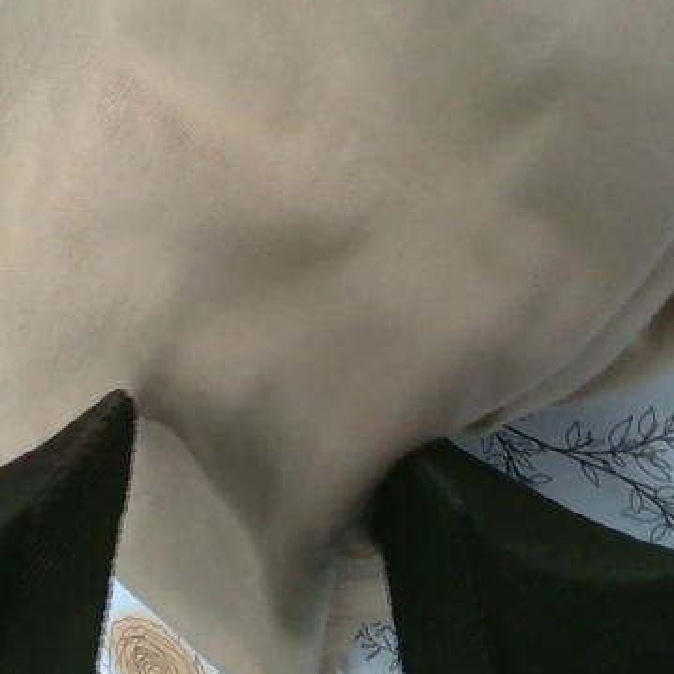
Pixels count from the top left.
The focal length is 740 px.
With respect to the gripper tips, the lateral displacement of the cloth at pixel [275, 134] is 0.4 centimeters right.
The fingertips would come level with the cloth after a forward move of 1.8 centimeters.
